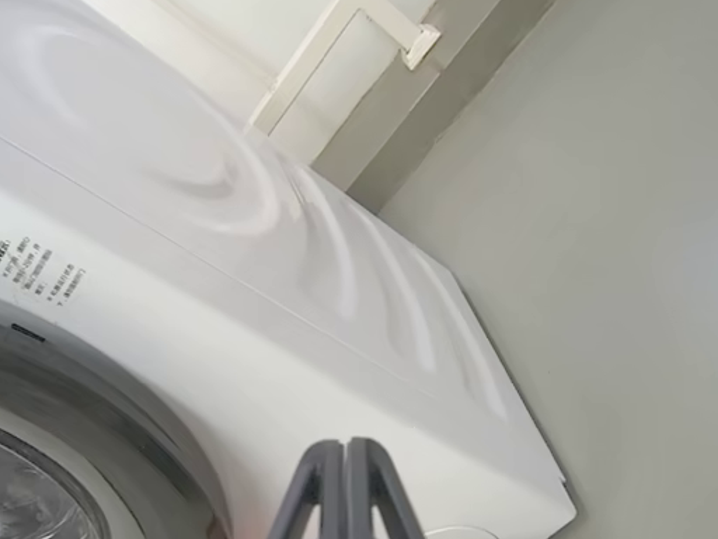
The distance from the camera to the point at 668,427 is 591 millimetres.
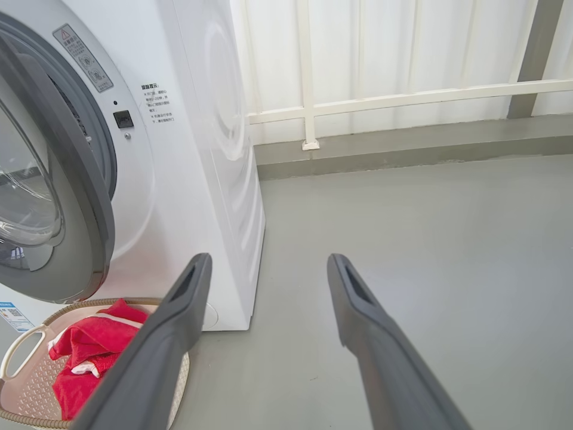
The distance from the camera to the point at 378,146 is 1312 millimetres.
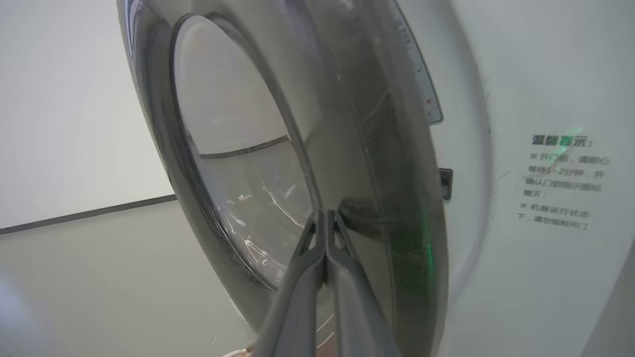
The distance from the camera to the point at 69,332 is 777 millimetres.
